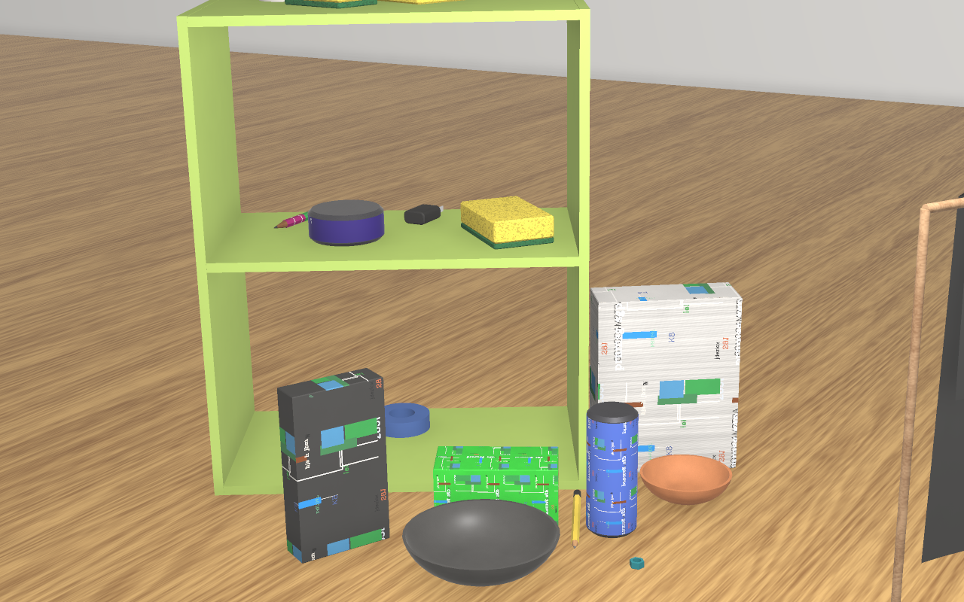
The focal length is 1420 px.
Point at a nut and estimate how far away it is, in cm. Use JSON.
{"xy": [636, 563], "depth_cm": 140.5}
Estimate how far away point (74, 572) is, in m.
1.42
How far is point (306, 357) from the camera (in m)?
2.03
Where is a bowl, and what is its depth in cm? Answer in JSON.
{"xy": [481, 541], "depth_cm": 145.7}
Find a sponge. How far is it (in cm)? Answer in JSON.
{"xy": [507, 222], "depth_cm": 154.0}
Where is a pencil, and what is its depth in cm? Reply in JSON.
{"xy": [293, 220], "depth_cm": 165.9}
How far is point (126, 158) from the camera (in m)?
3.46
